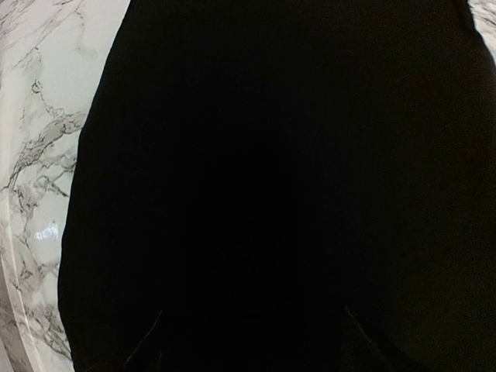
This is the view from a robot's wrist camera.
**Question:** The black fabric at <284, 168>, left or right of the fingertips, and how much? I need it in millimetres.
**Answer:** 12mm right, more or less.

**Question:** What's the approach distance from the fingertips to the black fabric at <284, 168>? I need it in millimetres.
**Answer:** I'd say 35mm.

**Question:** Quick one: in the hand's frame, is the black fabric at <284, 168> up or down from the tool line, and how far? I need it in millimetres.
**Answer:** It's 52mm up in the gripper's frame.

